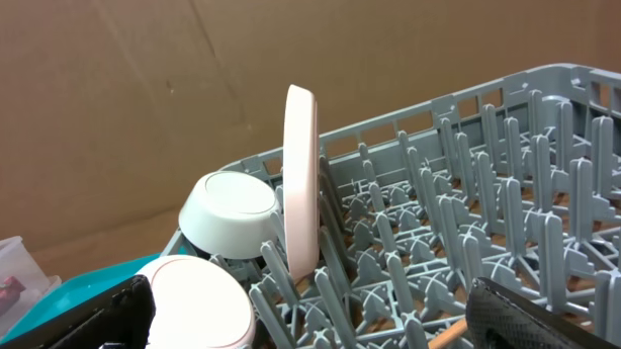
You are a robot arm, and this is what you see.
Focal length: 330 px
Please give distance of pixel (344, 257) from pixel (402, 115). (Unit: centimeters)
Answer:
21.1
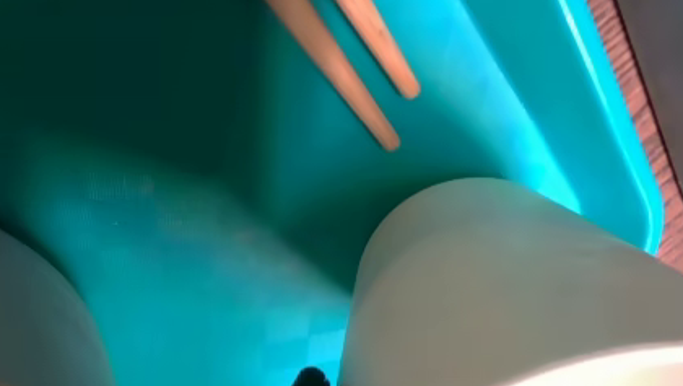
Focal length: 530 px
Please give distance of pixel (439, 329) from pixel (395, 232). (Unit: centimeters)
Answer:
4.3
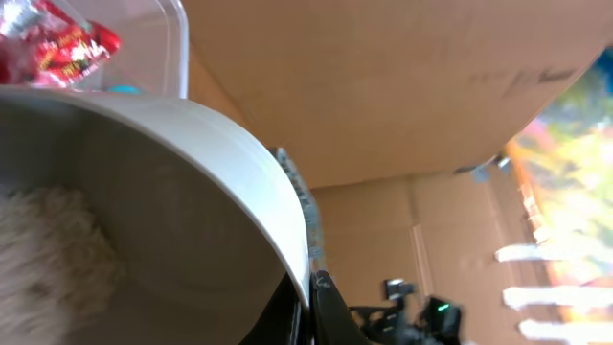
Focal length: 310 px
Please give distance of pixel (508, 319) from pixel (542, 237). (Unit: centimeters)
Answer:
31.1
